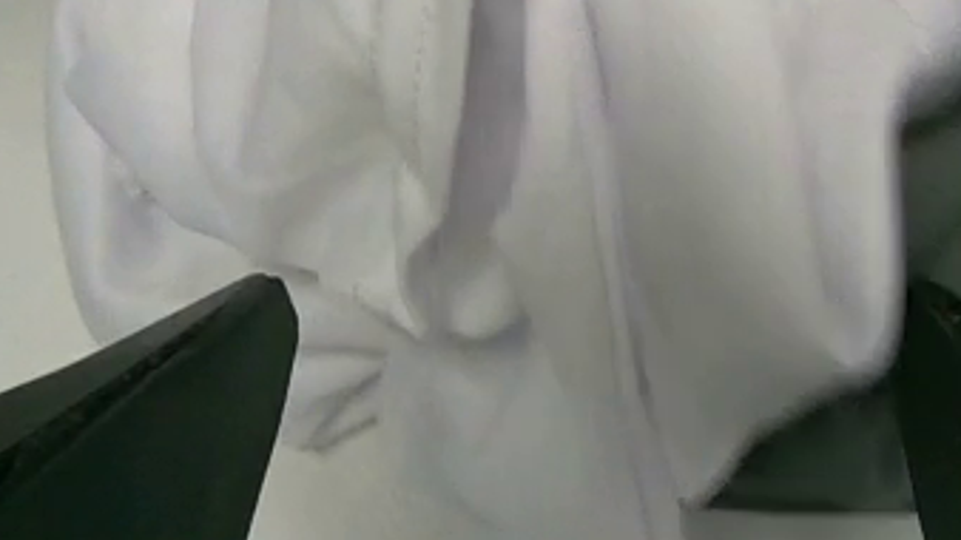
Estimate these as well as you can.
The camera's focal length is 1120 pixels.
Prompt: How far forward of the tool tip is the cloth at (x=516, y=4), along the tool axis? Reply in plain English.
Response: Only counting the approach direction, the cloth at (x=516, y=4) is forward of the fingertip plane by 30mm.

